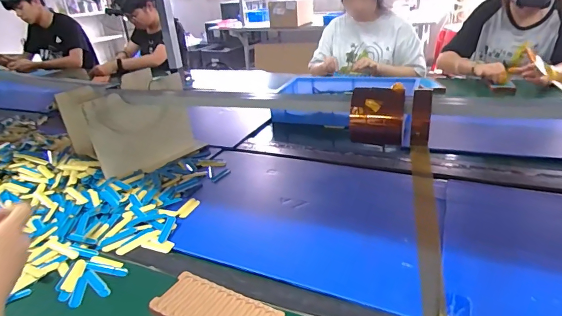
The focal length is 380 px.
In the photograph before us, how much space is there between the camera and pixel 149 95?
92.3 centimetres

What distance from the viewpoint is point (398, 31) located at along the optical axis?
1707 millimetres

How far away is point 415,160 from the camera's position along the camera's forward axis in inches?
24.12

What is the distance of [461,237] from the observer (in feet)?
2.058

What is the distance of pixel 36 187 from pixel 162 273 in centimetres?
52.1

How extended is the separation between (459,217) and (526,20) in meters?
1.259

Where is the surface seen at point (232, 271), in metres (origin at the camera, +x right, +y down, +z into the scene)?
(-0.076, 0.177, 0.596)

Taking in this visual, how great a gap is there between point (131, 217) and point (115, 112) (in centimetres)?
28.9

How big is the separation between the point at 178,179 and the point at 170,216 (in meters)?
0.145

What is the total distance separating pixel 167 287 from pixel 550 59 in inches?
64.58

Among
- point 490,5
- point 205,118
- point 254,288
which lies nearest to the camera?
point 254,288

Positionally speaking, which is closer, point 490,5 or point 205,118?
point 205,118

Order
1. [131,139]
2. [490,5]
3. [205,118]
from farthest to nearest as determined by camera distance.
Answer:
[490,5]
[205,118]
[131,139]

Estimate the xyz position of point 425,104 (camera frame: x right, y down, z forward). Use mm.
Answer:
(238, -89, 634)

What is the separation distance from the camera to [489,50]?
1616 mm

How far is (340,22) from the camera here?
1895 millimetres

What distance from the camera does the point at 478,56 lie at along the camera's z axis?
163.2cm

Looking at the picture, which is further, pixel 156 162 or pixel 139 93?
pixel 156 162

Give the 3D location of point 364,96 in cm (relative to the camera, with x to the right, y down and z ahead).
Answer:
(14.8, -11.0, 68.4)

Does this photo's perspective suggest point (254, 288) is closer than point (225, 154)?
Yes

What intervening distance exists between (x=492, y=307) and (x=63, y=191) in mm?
882

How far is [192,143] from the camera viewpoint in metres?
1.084

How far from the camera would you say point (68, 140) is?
1.056 metres
